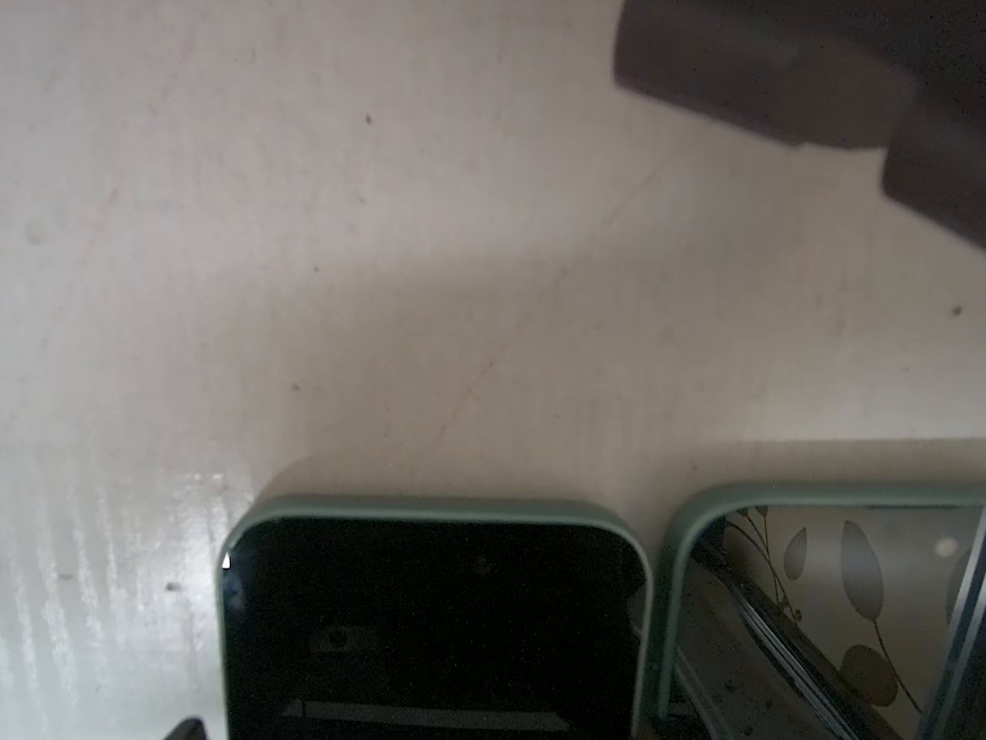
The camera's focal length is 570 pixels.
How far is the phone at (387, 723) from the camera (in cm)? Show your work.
Actual span ≈ 6.9 cm
Opposite edges: (227, 723), (630, 723)
Span in the image = 630 − 227 = 403 px
Distance = focal length × actual span / span in the image = 570 × 6.9 / 403 = 9.8 cm
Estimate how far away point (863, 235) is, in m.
0.091
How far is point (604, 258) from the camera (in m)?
0.091
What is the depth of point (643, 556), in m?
0.093
